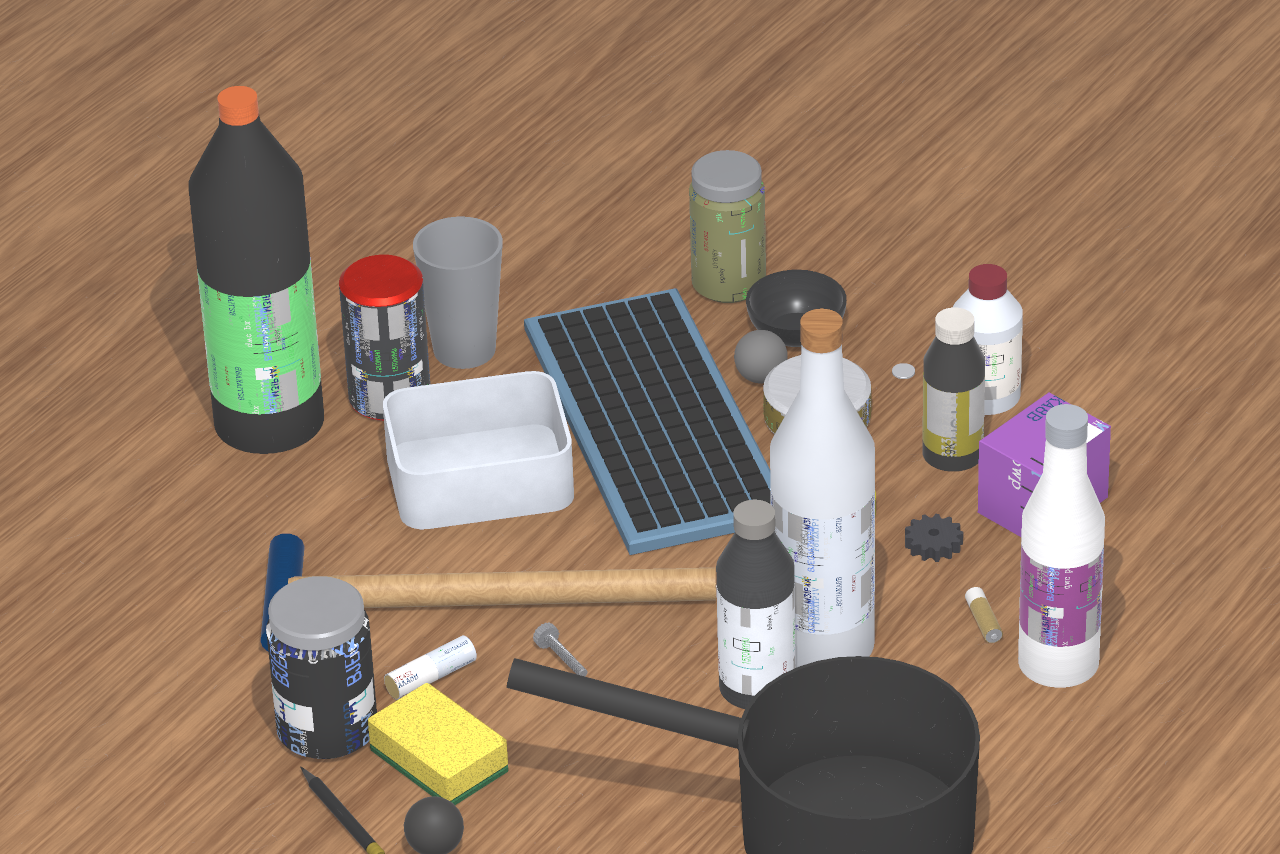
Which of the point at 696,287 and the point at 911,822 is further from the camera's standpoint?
the point at 696,287

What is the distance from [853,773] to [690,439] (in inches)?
15.52

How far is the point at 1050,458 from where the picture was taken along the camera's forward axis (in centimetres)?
341.0

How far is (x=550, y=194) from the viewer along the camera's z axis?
13.207 feet

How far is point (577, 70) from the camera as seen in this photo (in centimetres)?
417.0

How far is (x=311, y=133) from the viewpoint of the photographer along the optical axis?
4106 millimetres

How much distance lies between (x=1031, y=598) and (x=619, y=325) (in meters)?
0.52

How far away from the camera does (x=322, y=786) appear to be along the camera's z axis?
11.297 ft

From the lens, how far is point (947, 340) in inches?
143.79

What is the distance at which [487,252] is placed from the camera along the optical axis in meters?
3.83

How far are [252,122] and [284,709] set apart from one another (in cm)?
46.1

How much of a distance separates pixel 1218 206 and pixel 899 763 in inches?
29.28

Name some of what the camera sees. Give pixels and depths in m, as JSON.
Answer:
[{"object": "coin", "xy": [903, 371], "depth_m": 3.818}, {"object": "pen", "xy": [342, 814], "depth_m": 3.420}]

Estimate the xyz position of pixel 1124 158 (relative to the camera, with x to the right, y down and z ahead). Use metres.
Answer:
(0.411, -0.228, 4.042)

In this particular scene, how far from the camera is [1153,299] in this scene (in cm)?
388.6

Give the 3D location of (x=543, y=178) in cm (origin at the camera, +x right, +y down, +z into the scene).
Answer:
(-8.2, -21.1, 404.4)

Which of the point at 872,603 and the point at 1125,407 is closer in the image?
the point at 872,603
